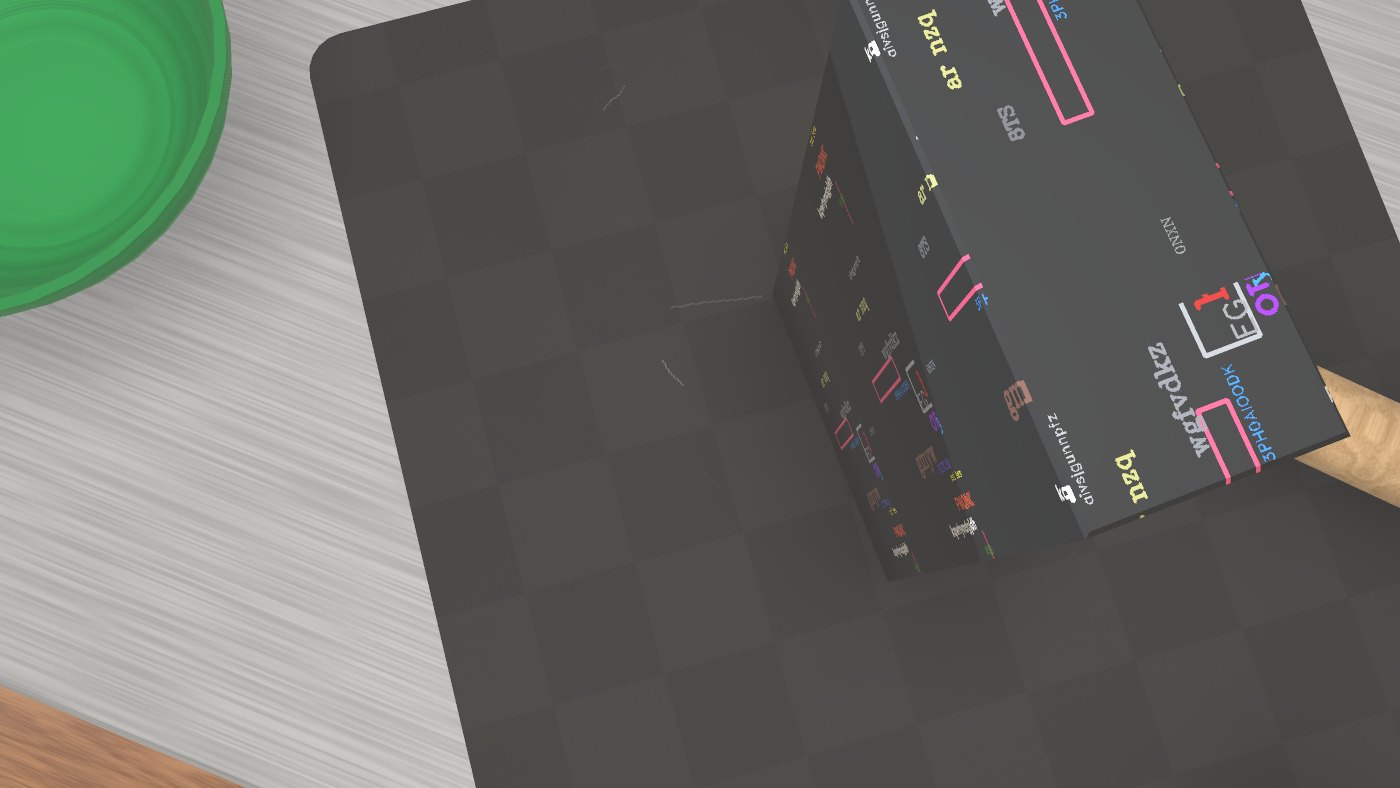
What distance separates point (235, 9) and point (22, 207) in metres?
0.084

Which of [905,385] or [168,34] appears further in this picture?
[168,34]

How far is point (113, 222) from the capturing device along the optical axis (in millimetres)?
337

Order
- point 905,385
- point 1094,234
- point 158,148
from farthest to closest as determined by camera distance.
point 158,148 → point 905,385 → point 1094,234

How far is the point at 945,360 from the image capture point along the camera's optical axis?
0.632ft

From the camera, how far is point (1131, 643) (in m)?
0.321

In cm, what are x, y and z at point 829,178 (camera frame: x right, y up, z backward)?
(2.4, 4.1, -22.4)

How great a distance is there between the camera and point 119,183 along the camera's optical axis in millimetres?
340

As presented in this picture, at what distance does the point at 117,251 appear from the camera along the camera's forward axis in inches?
11.67

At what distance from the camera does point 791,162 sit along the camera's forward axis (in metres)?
0.347

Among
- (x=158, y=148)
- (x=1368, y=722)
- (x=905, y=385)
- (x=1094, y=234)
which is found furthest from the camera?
(x=158, y=148)

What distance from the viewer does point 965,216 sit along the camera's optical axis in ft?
0.547

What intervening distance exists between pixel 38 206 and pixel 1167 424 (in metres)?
0.314

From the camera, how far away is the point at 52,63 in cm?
34.8

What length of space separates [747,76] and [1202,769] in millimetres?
230

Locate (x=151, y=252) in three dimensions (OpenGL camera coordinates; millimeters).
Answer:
(-158, 41, -341)

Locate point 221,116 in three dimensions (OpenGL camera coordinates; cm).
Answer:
(-12.5, 7.2, -30.9)

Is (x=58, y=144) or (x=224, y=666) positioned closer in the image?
(x=224, y=666)

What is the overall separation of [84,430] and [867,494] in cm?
21.7

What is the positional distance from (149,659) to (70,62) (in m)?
0.175

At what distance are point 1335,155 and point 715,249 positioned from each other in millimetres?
184

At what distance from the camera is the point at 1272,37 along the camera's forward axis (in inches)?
13.96

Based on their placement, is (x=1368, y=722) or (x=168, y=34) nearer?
(x=1368, y=722)
